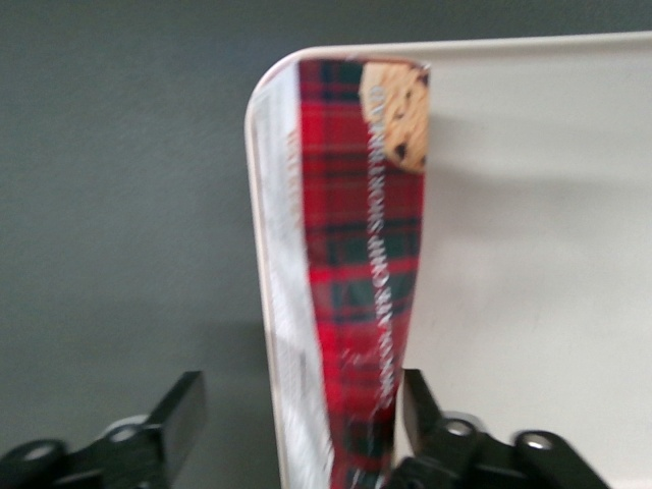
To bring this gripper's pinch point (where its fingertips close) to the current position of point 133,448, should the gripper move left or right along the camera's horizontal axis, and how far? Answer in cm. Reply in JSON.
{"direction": "left", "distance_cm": 3.8}

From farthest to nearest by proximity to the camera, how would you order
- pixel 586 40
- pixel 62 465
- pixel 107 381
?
pixel 107 381
pixel 586 40
pixel 62 465

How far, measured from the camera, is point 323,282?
0.116 meters

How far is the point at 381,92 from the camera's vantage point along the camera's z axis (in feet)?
0.344

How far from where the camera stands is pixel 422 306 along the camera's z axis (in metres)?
0.188

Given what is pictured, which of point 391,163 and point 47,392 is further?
point 47,392

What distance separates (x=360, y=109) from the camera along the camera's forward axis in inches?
4.14

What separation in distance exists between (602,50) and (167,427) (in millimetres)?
218

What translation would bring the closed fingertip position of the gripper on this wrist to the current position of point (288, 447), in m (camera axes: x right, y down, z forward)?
(-0.010, 0.055, 0.050)

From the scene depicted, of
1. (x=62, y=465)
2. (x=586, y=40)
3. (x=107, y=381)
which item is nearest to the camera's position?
(x=62, y=465)

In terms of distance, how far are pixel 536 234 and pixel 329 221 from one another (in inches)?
4.71

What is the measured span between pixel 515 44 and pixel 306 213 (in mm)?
122

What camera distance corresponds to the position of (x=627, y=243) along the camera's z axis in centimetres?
18.5

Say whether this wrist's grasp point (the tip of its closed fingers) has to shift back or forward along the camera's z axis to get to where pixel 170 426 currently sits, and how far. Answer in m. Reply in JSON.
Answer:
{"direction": "back", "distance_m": 0.045}

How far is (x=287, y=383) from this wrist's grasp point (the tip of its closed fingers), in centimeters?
1.9

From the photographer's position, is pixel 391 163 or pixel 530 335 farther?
pixel 530 335

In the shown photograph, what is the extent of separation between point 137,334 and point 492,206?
0.181m

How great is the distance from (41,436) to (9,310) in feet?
0.231

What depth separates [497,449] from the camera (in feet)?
0.344

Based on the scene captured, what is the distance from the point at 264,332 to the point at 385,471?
0.088m

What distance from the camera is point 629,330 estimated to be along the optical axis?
0.641ft

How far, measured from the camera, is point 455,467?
8.8 cm

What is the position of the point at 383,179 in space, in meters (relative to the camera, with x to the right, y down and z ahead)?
(0.015, -0.020, 0.110)

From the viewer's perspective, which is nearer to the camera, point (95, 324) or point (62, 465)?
point (62, 465)

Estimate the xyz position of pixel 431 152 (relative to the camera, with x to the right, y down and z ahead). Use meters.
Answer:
(0.045, -0.043, 0.172)

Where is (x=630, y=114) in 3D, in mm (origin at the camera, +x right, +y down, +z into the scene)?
(131, -59, 171)

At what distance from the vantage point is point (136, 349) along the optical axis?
0.197 m
